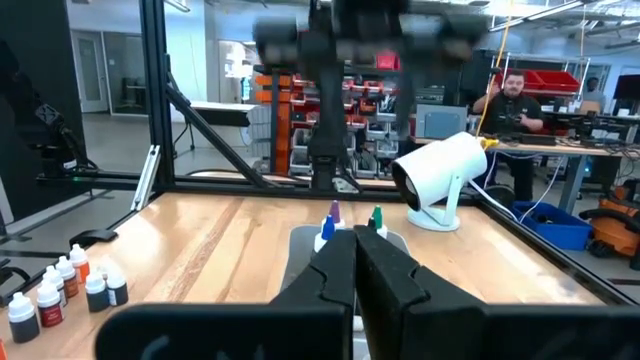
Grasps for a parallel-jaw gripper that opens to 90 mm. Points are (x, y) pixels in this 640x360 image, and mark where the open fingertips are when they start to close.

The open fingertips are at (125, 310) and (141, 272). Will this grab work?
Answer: No

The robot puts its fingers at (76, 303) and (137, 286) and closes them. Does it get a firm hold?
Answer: Yes

